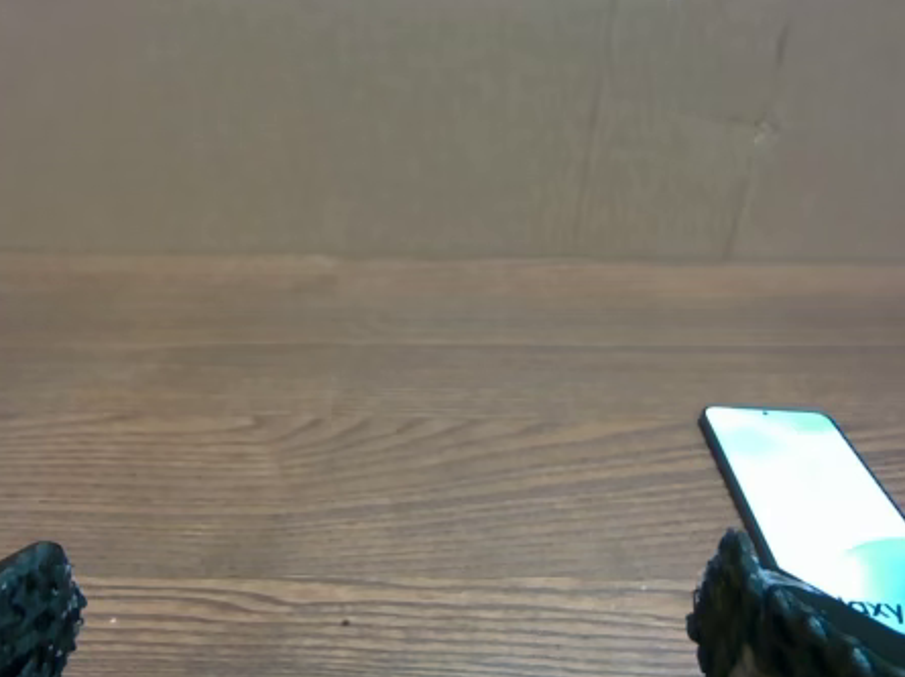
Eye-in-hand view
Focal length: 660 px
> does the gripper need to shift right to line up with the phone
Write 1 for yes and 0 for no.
1
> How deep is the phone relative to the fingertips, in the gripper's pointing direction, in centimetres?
17.4
